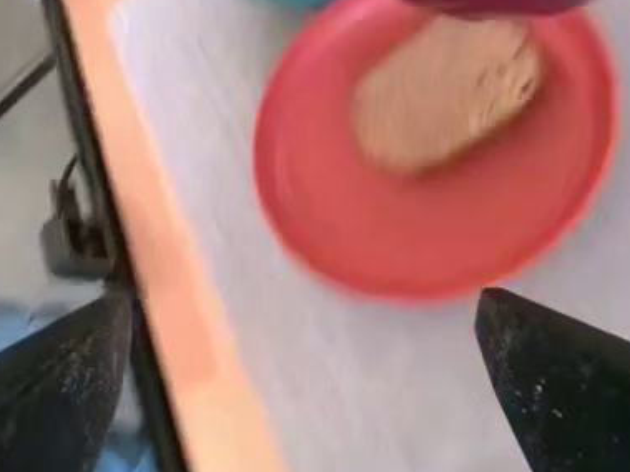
pixel 477,143 distance to camera:
0.305 metres.
estimated depth of pixel 52,409:
0.068 metres.
pixel 226,29/pixel 321,155 farther from lens:
Pixel 226,29.
lens-to-pixel 609,102 distance:
0.274 metres.
pixel 225,296 camera depth:
0.379 metres.
sensor-to-pixel 273,466 distance:
0.341 metres.
Euclidean distance pixel 609,102 to pixel 477,143:
0.063 metres.
